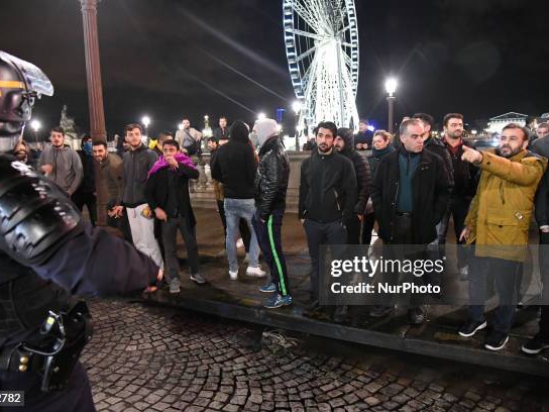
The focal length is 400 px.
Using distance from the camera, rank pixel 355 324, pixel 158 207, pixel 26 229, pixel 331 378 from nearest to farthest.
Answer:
pixel 26 229
pixel 331 378
pixel 355 324
pixel 158 207

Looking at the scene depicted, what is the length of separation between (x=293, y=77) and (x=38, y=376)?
1050 inches

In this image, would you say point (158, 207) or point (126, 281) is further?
point (158, 207)

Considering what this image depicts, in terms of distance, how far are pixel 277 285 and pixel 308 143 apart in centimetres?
999

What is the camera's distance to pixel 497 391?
298 cm

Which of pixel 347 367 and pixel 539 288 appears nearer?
pixel 347 367

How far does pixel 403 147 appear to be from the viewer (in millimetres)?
4021

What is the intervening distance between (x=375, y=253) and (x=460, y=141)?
1728 millimetres

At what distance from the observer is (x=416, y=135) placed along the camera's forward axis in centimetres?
384

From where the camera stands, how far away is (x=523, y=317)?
3.92 m

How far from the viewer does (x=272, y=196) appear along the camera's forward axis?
4.28 meters

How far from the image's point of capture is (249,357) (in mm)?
3527

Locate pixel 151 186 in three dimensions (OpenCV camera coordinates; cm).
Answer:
(-147, -24, 481)

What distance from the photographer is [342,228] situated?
412 centimetres

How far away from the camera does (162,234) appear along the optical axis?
16.4ft

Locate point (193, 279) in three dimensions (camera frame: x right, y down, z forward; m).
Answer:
(-1.03, 0.93, 5.09)

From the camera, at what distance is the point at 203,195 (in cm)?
1136

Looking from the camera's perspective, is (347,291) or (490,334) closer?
(490,334)

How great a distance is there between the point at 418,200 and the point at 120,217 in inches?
156

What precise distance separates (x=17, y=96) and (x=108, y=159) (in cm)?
472

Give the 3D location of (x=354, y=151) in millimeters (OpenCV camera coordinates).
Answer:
(952, -642, 4833)

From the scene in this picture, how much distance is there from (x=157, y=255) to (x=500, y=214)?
3.77m

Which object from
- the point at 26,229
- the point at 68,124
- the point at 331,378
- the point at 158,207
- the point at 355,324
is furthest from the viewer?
the point at 68,124
